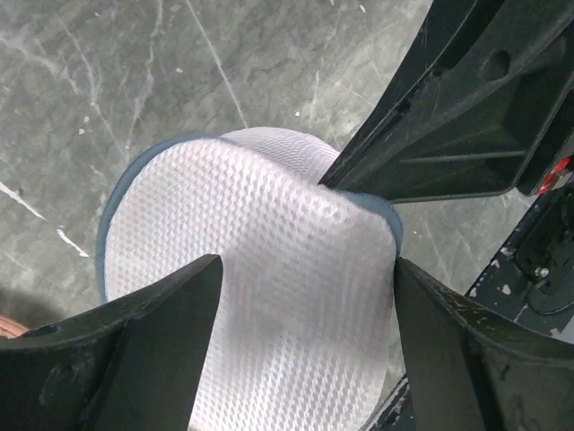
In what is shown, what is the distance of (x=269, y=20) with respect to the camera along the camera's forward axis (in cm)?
35.9

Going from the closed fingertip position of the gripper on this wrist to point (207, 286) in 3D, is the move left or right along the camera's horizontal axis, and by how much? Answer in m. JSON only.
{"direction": "left", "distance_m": 0.034}

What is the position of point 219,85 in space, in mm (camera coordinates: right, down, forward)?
(-59, -114, 348)

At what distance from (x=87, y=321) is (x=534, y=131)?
148mm

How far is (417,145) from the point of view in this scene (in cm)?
13.7

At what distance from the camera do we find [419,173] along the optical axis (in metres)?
0.15

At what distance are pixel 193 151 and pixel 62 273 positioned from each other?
0.22 metres

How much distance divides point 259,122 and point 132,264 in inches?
8.29

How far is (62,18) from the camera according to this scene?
32.6cm

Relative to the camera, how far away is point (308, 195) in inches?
5.70

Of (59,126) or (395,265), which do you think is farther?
(59,126)

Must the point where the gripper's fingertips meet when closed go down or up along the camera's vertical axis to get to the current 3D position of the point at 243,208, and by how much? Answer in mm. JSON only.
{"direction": "up", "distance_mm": 21}

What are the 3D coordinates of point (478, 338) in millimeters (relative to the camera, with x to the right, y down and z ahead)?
(36, 23, 70)

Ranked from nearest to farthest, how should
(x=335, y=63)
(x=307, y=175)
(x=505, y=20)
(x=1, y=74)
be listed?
(x=505, y=20) < (x=307, y=175) < (x=1, y=74) < (x=335, y=63)

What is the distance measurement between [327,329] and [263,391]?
0.04m

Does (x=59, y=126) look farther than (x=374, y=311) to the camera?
Yes

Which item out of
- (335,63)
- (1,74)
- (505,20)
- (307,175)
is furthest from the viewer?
(335,63)

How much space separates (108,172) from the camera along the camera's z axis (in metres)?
0.33

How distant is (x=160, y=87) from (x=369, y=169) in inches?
10.15

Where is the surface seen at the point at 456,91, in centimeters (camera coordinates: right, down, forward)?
(5.4, -3.9, 11.8)

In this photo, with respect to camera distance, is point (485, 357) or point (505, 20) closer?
point (485, 357)

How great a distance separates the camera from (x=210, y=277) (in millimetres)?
136

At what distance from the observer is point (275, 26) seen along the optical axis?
359mm

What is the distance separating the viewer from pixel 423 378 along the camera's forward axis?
0.10 meters

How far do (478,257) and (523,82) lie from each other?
1.009 feet

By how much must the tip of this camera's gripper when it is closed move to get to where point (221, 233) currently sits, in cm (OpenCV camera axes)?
(-3.4, -1.1, 0.9)

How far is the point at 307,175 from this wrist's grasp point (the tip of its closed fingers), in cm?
3.5
